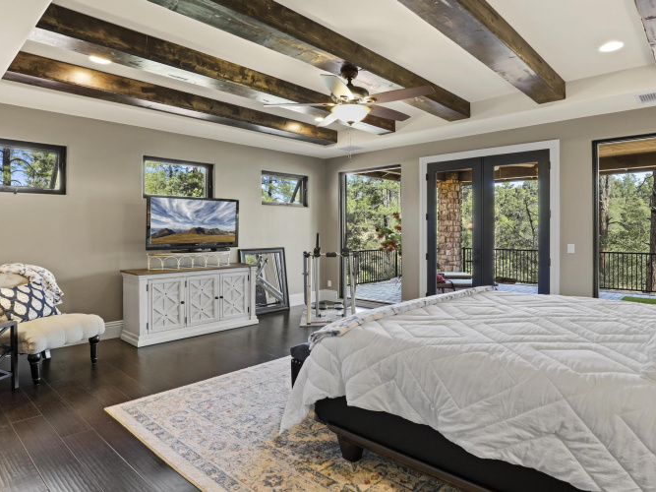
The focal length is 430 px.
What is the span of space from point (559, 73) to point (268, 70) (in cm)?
276

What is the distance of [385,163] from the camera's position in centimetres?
665

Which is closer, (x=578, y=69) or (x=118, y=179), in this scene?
(x=578, y=69)

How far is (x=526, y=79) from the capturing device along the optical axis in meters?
3.66

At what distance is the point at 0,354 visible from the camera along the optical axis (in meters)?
3.49

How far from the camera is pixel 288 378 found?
11.9 ft

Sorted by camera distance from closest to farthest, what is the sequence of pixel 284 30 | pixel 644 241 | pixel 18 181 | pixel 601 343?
1. pixel 601 343
2. pixel 284 30
3. pixel 18 181
4. pixel 644 241

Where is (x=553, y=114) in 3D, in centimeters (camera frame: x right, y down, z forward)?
(250, -146, 464)

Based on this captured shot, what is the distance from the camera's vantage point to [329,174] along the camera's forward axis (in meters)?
7.57

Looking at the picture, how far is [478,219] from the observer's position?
5.59 meters

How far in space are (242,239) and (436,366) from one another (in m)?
4.94

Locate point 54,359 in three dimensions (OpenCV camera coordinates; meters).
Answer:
(-2.69, 1.12, 4.32)

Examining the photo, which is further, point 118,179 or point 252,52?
point 118,179

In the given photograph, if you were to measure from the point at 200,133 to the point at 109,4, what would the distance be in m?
2.92

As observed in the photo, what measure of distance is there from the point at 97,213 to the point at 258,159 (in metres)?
2.42

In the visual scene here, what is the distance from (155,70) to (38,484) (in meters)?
2.94

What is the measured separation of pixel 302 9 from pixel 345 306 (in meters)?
3.79

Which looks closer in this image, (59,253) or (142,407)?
(142,407)

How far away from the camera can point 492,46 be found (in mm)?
2980

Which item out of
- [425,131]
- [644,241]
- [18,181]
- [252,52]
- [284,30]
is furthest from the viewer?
[644,241]

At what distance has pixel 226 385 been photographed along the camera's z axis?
11.5ft

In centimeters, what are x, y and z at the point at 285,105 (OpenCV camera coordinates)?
(-35, -118, 362)

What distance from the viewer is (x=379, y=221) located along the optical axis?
810 cm
